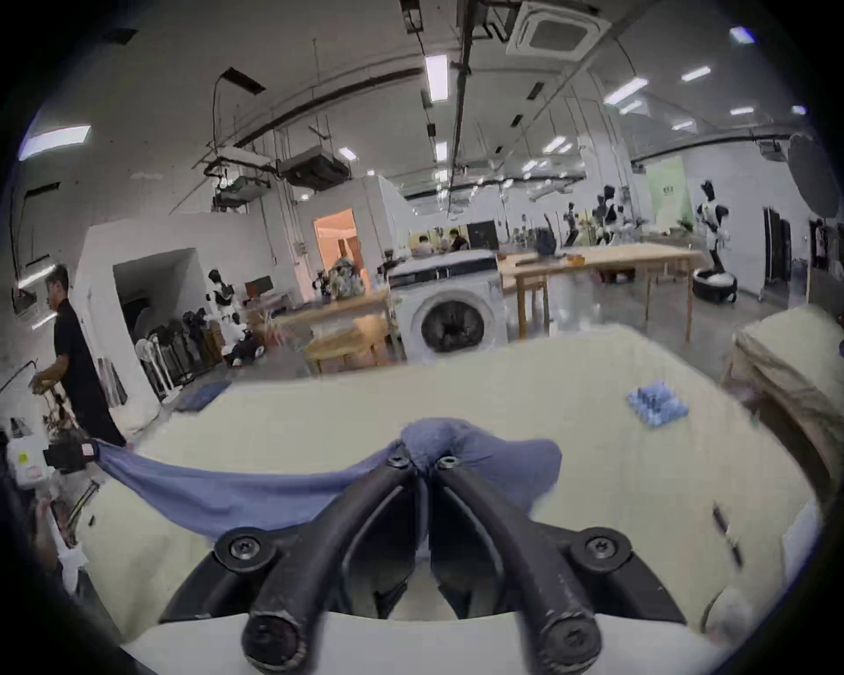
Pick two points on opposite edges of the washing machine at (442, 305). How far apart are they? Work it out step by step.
Actual size ≈ 58.5 cm
Endpoints: (395, 314), (502, 295)
Size in the image = √((502 − 395)² + (314 − 295)²) = 109 px
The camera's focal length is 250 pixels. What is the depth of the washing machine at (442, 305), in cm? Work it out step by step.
Depth = focal length × actual size / size in the image = 250 × 58.5 / 109 = 134.2 cm
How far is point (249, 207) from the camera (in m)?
4.880
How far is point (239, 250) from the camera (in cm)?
450.6
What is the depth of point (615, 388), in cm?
47.7
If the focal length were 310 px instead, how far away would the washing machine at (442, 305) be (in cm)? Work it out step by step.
Depth = focal length × actual size / size in the image = 310 × 58.5 / 109 = 166.4 cm
